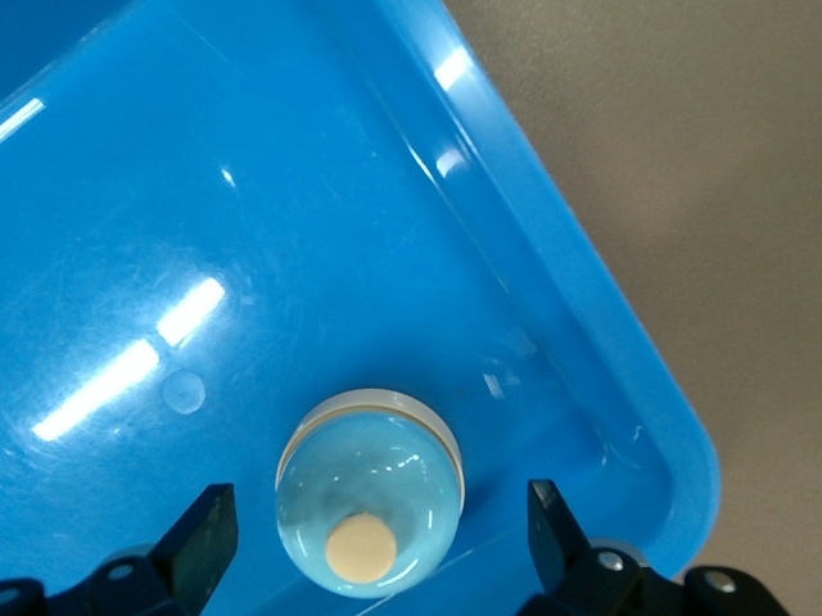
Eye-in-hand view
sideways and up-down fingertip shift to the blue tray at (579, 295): right by 57 millimeters / up by 66 millimeters
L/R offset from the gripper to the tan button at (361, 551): left by 4 millimeters
